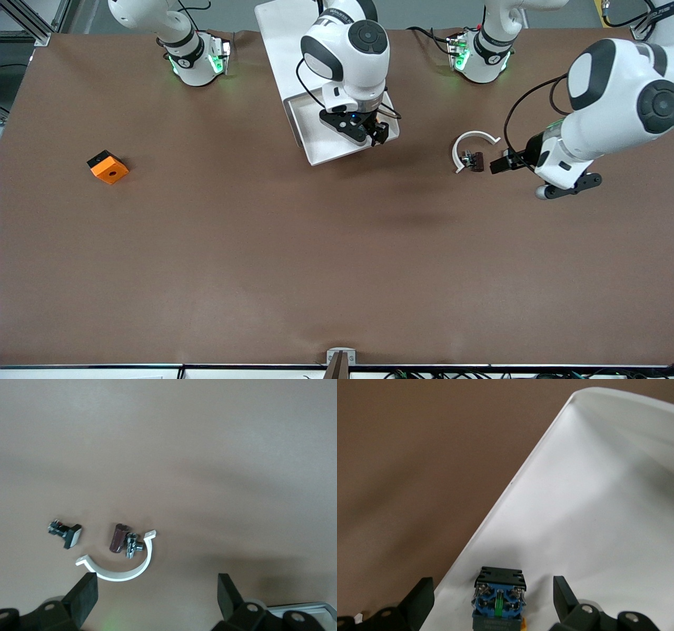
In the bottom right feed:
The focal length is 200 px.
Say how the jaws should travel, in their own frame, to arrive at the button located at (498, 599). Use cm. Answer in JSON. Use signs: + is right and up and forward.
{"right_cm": 0.5, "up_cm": -0.5, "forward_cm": -2.1}
